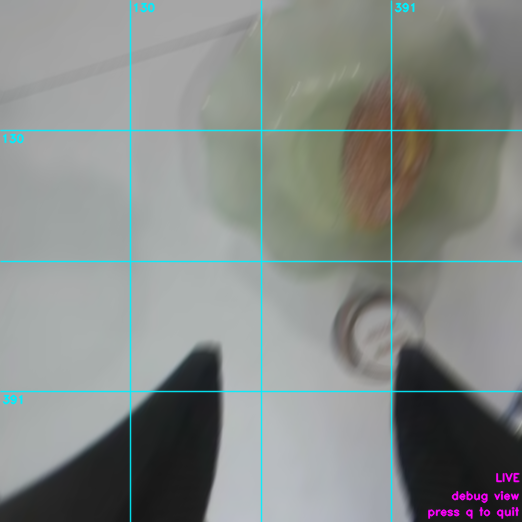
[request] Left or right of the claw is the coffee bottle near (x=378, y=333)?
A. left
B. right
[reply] B
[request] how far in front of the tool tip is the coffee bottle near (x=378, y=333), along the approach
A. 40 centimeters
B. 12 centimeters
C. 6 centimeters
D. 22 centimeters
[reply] B
